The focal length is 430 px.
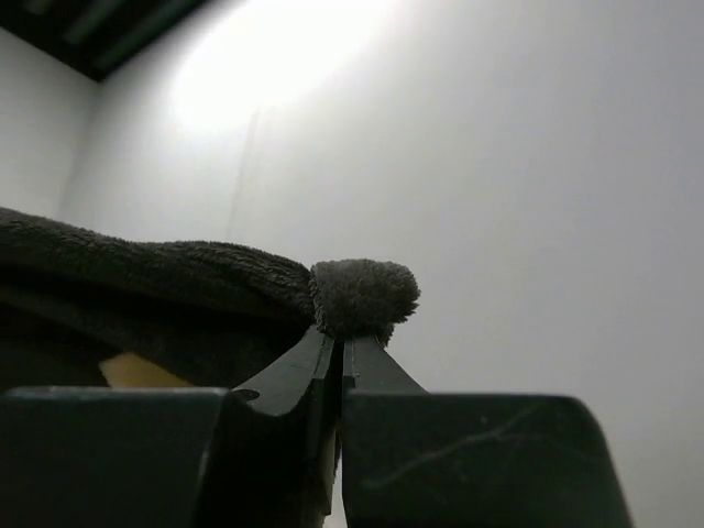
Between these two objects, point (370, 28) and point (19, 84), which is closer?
point (370, 28)

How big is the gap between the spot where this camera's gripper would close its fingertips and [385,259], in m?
0.571

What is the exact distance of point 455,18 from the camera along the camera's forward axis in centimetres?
76.8

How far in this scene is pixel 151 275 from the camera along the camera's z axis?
4.90 inches

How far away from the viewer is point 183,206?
44.82 inches

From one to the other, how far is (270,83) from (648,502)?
105.6 cm

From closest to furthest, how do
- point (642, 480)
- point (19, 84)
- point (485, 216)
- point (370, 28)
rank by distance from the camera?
point (642, 480), point (485, 216), point (370, 28), point (19, 84)

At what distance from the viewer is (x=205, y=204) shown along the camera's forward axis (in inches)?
42.74

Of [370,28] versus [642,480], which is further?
[370,28]

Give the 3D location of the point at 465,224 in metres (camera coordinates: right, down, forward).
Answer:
(0.156, -0.054, 0.648)

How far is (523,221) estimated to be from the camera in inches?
23.50

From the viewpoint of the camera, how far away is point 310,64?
981 millimetres

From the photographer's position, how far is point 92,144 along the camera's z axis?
1.599 metres

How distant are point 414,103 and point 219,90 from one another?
2.177ft

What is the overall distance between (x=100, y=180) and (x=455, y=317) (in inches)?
54.47

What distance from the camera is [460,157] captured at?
26.98 inches

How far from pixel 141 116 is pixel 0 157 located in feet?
1.645

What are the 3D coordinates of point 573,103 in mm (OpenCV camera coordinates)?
(297, -220, 600)

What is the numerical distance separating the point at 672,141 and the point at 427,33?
1.545 feet

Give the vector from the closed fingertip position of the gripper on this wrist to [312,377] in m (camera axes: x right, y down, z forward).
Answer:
(-0.004, 0.004, -0.065)

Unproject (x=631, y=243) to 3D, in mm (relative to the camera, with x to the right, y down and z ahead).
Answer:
(323, -21, 511)

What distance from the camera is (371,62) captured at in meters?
0.866

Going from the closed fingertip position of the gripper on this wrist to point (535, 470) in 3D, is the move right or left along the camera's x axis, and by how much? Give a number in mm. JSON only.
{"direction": "right", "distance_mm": 18}

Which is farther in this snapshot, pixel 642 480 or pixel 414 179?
pixel 414 179

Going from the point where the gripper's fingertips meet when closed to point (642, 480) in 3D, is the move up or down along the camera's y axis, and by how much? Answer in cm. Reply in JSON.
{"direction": "down", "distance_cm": 20.7}

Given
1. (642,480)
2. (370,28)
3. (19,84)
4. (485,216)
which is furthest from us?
(19,84)

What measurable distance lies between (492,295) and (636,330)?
174 millimetres
